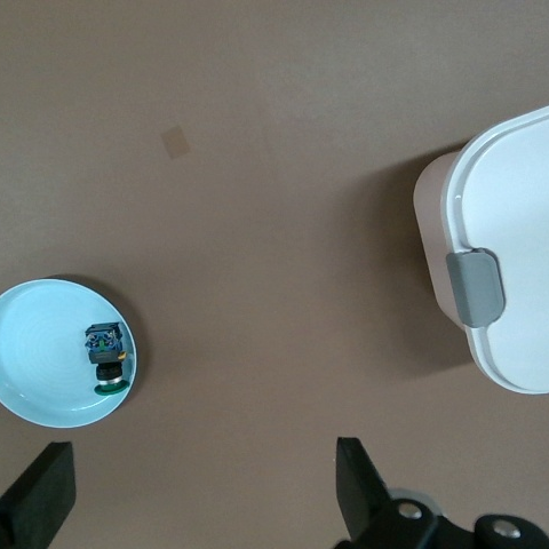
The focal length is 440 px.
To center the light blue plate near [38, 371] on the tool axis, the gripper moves 227 mm left and 80 mm down.
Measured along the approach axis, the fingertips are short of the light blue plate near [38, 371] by 359 mm.
